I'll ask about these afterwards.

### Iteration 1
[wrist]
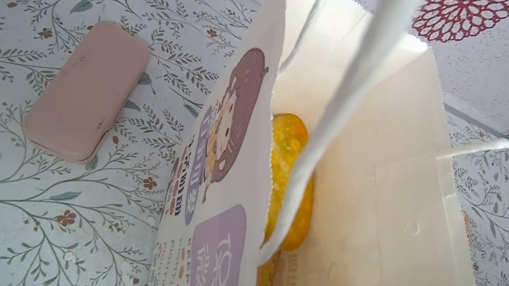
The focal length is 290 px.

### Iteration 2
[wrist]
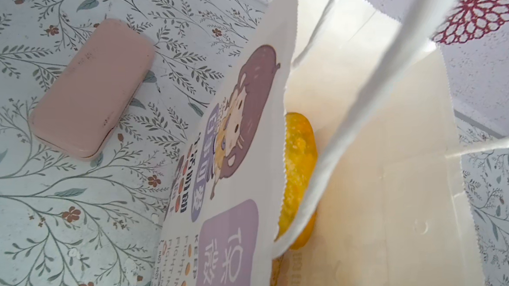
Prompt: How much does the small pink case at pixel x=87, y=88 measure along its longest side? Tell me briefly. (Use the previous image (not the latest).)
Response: Roughly 16.4cm at its longest.

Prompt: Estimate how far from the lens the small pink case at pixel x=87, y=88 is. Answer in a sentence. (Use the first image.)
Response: I'd estimate 32.8cm.

